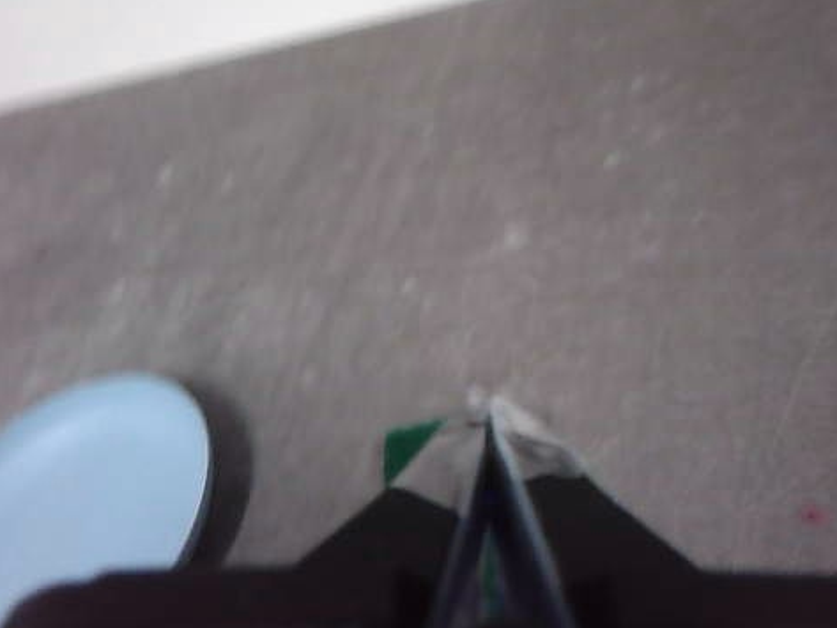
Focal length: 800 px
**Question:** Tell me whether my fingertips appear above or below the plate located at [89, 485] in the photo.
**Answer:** above

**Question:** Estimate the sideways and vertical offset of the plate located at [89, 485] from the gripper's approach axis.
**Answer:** left: 23.4cm, down: 22.0cm

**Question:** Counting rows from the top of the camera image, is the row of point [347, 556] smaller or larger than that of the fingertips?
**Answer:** larger

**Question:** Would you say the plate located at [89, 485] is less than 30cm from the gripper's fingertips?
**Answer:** no

